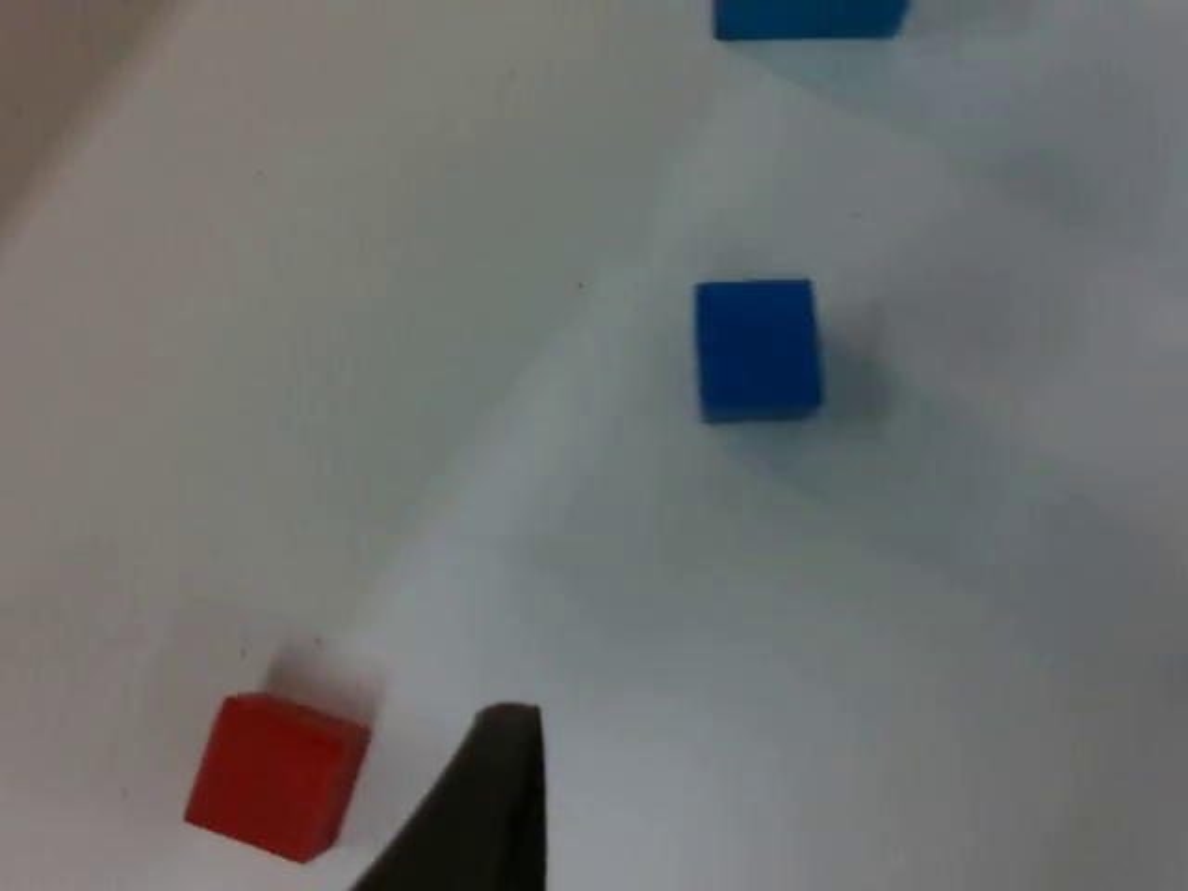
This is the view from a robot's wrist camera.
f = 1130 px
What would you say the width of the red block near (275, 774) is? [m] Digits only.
0.037

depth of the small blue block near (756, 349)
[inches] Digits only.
10.6

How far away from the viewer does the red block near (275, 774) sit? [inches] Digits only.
10.0

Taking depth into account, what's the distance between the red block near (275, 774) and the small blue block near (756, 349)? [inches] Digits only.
5.8

